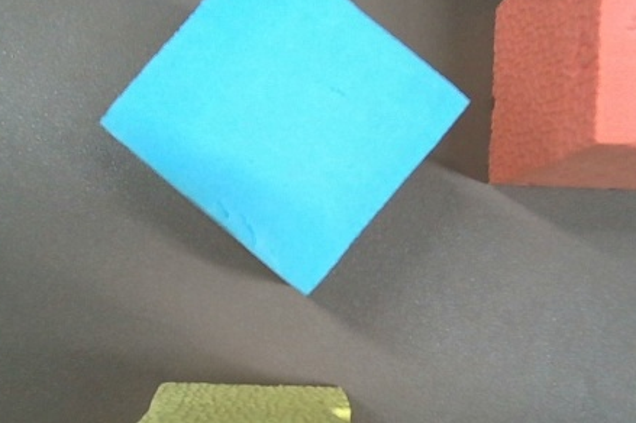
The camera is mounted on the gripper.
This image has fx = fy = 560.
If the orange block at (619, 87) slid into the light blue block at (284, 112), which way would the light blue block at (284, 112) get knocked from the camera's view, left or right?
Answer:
left
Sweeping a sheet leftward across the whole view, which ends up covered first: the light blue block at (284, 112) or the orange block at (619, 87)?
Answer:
the orange block
